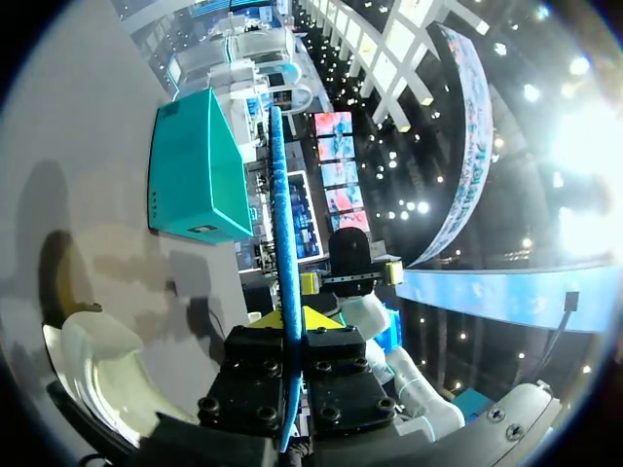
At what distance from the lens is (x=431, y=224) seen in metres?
4.630

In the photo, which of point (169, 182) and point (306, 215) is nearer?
point (169, 182)

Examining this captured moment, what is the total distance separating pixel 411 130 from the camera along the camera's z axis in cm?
465.2

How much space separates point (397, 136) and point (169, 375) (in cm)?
658.7

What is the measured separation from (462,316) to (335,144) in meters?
6.520

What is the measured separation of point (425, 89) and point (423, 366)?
26.052 feet

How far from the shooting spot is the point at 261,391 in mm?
55

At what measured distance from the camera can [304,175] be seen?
6470 mm

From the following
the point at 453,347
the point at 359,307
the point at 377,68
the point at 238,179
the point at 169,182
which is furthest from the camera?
the point at 377,68

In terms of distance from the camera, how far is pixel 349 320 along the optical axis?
0.399 meters

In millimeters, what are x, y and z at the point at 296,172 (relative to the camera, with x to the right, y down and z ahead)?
(-285, -1946, 6457)

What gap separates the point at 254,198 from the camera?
6.156 metres

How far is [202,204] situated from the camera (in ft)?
1.007

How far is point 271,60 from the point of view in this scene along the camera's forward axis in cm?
452.1

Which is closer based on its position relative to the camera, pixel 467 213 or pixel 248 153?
pixel 467 213

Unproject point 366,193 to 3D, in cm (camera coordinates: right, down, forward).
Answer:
(207.8, -135.5, 670.4)

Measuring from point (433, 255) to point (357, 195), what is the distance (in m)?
3.207

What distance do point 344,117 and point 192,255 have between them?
7543 millimetres

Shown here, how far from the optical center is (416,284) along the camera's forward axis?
509.8 cm

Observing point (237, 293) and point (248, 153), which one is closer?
point (237, 293)

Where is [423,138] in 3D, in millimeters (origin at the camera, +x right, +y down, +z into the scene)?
(3100, -2467, 4327)

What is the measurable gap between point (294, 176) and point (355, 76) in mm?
4579

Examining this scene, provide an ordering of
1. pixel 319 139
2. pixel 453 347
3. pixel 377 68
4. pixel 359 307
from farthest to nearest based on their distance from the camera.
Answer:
1. pixel 319 139
2. pixel 377 68
3. pixel 453 347
4. pixel 359 307
